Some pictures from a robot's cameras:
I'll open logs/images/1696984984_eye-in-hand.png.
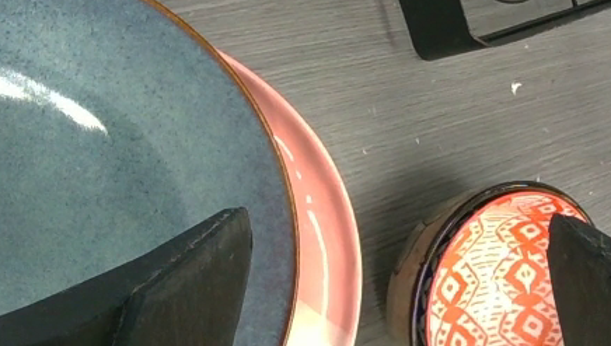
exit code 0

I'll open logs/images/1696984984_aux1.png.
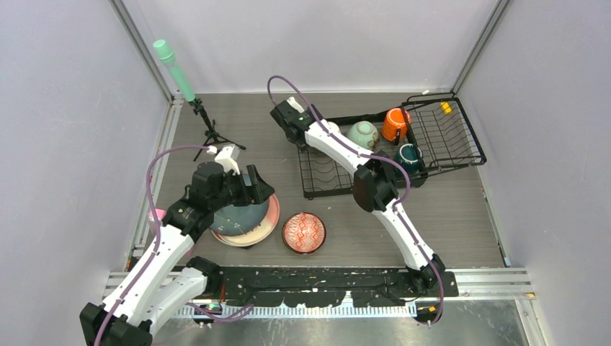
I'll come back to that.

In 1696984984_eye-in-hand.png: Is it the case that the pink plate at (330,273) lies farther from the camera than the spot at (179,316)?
yes
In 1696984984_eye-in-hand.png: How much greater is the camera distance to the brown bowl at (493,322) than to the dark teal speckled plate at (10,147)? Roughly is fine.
around 66 mm
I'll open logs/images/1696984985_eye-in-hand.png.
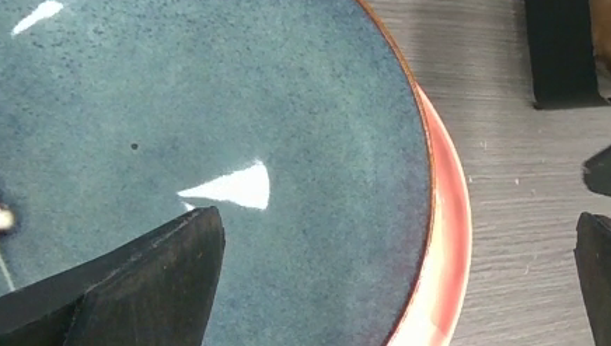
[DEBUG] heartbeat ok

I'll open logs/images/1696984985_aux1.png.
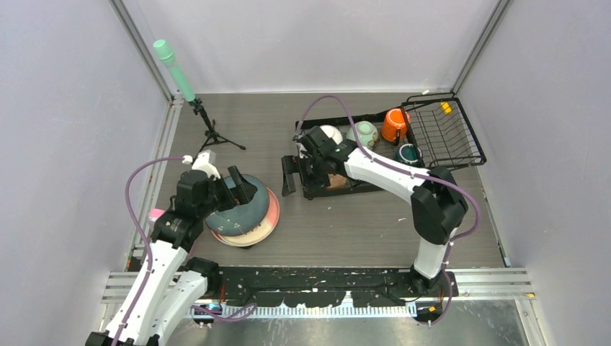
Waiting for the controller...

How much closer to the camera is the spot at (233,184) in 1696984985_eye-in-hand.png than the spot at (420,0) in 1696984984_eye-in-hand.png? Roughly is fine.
48 mm
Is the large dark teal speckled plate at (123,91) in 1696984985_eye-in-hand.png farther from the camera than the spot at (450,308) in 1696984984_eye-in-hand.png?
no
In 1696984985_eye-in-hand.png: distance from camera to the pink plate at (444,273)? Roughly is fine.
around 275 mm
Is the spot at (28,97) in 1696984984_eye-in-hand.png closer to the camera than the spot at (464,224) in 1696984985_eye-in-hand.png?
yes
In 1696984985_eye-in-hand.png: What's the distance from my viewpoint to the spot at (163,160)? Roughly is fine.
around 240 mm
